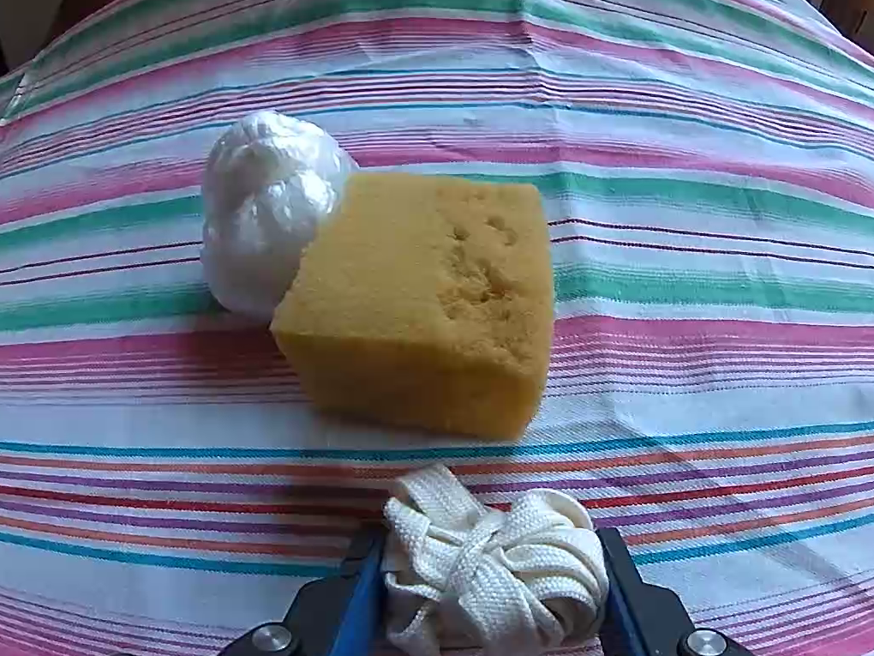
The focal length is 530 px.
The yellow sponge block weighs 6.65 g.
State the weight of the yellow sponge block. 6.65 g
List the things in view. Yellow sponge, shiny white bundle, cream strap bundle, striped cloth, gripper jaws
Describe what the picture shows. A gripper holds a bundle of cream-coloured woven strap over a striped cloth, where a yellow sponge block sits beside a shiny white wrapped bundle.
Teleop here, how wide is the yellow sponge block at (x=423, y=309) so I can set the jaws? The yellow sponge block at (x=423, y=309): about 2.3 inches.
